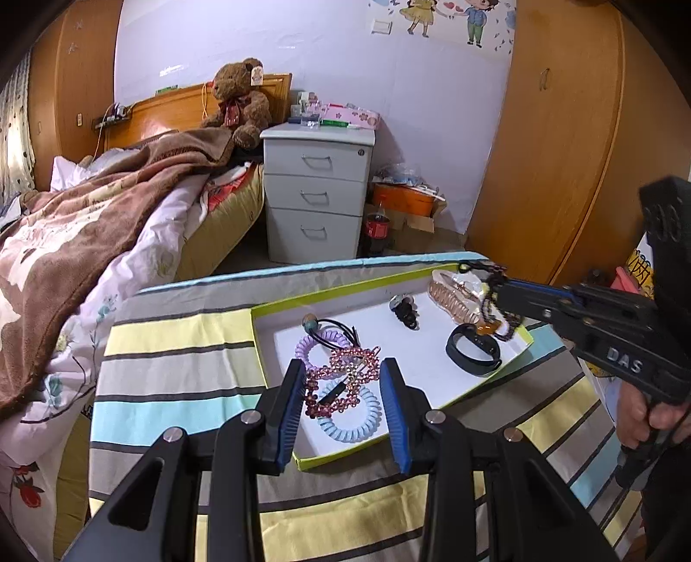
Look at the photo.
Query: How far is the spot at [515, 322] from where the picture was taken (cm)? A rough figure will do. Write numbers in words.
Result: sixteen centimetres
Query: Which object has the greater depth, the spot at [493, 349] or the spot at [288, 222]?
Result: the spot at [288, 222]
Query: How far is the spot at [464, 178] from where the picture was taken (cm)? A rough figure will do. Write numbers in words.
Result: one hundred twenty-three centimetres
Query: Is the spot at [351, 196] more distant from the camera than 50 centimetres?
Result: yes
